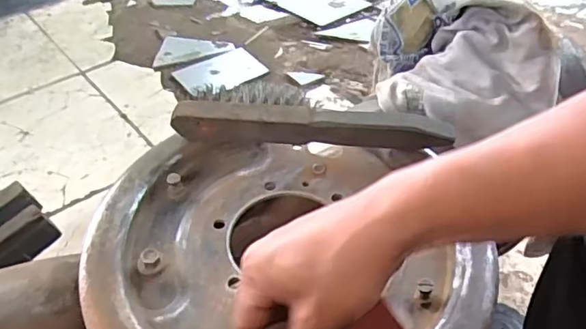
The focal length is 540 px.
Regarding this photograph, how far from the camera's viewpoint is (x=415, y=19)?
0.58 m

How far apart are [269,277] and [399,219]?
0.262 feet

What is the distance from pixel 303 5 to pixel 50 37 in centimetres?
62.5

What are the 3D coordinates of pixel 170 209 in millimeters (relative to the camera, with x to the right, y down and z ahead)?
(-100, 37, 445)

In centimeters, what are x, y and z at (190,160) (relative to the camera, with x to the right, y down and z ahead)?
(-8.9, -0.3, 47.3)

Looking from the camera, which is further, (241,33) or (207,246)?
(241,33)

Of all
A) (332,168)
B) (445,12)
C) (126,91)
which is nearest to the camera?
(332,168)

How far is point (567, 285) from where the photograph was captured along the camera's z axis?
0.47 m

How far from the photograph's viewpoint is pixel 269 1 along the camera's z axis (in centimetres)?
146.1

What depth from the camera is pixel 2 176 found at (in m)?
0.95

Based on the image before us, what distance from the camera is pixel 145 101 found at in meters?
1.12

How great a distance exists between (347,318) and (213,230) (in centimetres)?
16.1

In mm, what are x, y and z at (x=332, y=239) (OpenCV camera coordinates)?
(21, 40, 291)

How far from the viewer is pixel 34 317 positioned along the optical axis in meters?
0.38

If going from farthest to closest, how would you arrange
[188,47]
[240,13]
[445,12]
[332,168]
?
1. [240,13]
2. [188,47]
3. [445,12]
4. [332,168]

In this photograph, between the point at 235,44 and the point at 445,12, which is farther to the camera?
the point at 235,44

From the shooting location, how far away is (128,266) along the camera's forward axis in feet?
1.30

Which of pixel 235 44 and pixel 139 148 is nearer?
pixel 139 148

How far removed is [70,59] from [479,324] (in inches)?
43.31

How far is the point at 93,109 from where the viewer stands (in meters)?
1.10

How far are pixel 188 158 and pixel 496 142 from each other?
0.893ft

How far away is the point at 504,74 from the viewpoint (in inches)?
21.00

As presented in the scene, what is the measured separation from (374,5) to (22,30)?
2.850 ft
